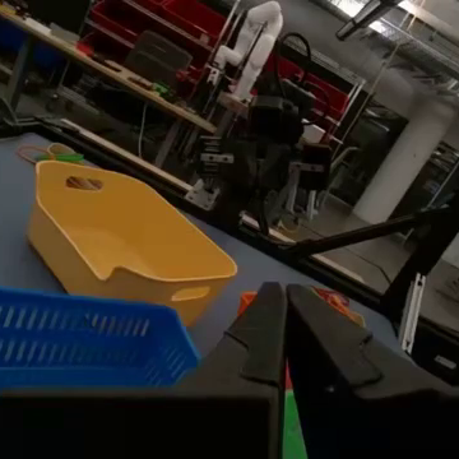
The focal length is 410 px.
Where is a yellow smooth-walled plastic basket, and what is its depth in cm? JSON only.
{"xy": [124, 249], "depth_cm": 50.5}
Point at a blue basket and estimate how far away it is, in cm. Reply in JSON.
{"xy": [36, 339], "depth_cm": 29.0}
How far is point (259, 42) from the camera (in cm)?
248.7
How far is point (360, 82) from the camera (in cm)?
414.3
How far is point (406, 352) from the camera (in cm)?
68.4
